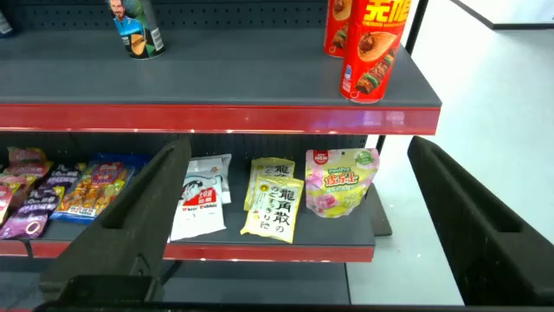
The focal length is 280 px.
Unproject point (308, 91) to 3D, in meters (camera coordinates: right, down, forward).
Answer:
(0.046, -0.097, 0.426)

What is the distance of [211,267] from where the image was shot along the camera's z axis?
1.072m

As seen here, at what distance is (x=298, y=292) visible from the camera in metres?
1.027

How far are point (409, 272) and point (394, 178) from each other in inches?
19.15

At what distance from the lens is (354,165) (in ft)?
2.201

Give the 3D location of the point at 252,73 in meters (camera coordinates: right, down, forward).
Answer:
(-0.043, -0.139, 0.477)

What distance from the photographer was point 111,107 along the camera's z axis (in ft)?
1.367

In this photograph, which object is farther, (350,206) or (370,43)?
(350,206)

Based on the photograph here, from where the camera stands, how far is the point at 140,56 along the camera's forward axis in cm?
51.6

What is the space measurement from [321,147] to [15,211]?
877 millimetres

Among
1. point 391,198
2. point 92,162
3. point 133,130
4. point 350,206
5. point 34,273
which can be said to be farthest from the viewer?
point 391,198

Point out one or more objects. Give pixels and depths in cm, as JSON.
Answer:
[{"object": "red can", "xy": [376, 52], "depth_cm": 35.6}]

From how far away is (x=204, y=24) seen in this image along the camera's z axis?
0.629m

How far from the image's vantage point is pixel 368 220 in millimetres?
766

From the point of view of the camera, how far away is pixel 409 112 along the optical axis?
409 millimetres

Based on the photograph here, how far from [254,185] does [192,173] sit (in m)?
0.176

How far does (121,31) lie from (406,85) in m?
0.477

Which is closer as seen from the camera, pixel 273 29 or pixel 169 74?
pixel 169 74
